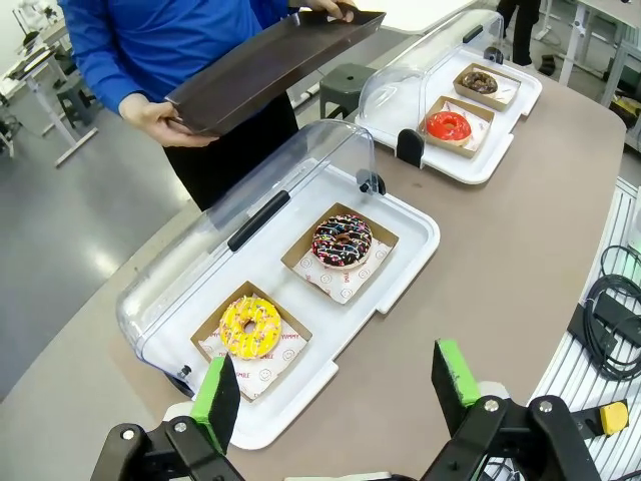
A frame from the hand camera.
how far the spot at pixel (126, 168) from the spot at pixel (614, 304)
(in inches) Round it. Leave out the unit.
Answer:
106
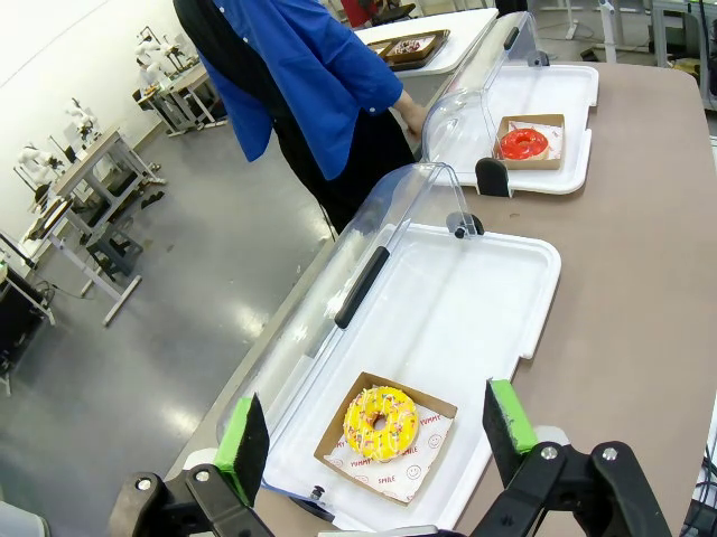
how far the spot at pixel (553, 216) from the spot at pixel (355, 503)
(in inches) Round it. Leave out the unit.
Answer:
20
